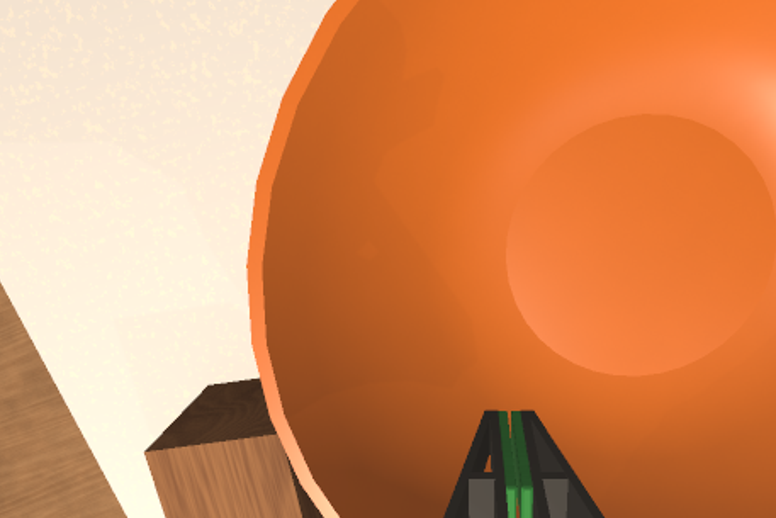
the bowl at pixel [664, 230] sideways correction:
Right 4.7 cm
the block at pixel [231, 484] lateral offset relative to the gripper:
Left 7.3 cm
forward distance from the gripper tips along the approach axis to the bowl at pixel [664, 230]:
3.0 cm
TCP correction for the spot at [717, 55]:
Right 5.4 cm, up 9.4 cm
